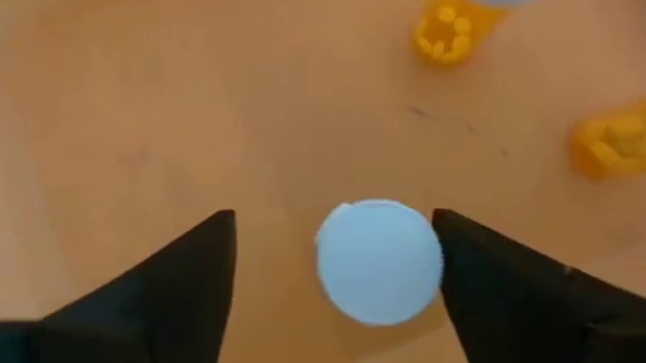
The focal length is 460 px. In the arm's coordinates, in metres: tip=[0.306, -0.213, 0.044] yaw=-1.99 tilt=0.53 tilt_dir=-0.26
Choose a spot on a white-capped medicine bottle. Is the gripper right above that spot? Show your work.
White-capped medicine bottle: pixel (378, 263)
Going straight down, the gripper lands at: (332, 226)
Offset right in the image ≈ 0.009 m
Offset up in the image ≈ -0.007 m
Image right, in the arm's axes = (cos(yaw), sin(yaw)) = (cos(-1.99), sin(-1.99)) = (-0.407, -0.913)
Image up, in the arm's axes = (-sin(yaw), cos(yaw)) = (0.913, -0.407)
Move = offset right × image right + offset up × image up = 0.009 × (-0.407, -0.913) + (-0.007) × (0.913, -0.407) = (-0.010, -0.005) m
New position = tip + move = (0.306, -0.213) + (-0.010, -0.005) = (0.296, -0.218) m
Distance to move = √((-0.010)² + (-0.005)²) = 0.011 m
Lined up (within 0.02 m)? 0.011 < 0.02, so yes
